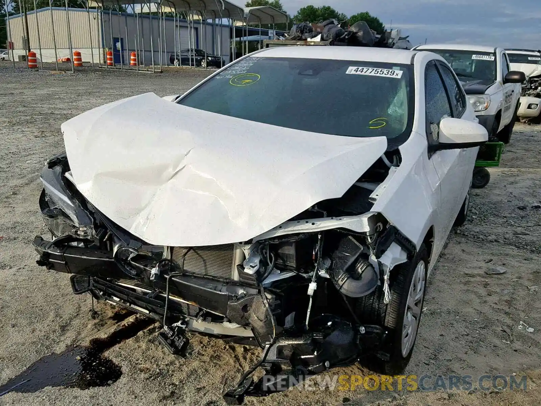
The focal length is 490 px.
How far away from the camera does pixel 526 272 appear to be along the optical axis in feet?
14.5

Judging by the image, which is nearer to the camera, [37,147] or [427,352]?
[427,352]

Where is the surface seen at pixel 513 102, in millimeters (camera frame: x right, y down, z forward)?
(5114, -2128, 10289)

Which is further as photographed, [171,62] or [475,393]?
[171,62]

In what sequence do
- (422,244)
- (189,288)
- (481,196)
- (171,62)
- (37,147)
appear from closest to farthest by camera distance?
(189,288) < (422,244) < (481,196) < (37,147) < (171,62)

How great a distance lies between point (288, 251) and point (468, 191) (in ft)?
11.8

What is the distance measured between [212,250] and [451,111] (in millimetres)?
2654

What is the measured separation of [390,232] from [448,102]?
2139 millimetres

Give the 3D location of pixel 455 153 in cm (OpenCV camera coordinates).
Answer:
(145, -39, 381)

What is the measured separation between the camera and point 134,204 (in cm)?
261

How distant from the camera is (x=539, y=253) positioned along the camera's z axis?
16.0ft

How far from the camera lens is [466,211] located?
215 inches

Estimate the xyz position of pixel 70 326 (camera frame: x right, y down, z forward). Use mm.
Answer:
(-1347, 830, 3287)

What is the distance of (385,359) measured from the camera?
8.61 ft

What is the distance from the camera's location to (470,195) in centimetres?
573

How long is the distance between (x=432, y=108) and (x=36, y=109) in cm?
1097

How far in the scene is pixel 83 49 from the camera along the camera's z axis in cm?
4156

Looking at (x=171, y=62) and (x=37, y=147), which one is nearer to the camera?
(x=37, y=147)

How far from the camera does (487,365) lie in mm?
3084

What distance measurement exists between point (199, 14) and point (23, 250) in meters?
29.5

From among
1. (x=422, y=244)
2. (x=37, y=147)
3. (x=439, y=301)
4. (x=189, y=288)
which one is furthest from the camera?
(x=37, y=147)

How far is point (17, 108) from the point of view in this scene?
1186 centimetres

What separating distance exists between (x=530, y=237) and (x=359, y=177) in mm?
3638
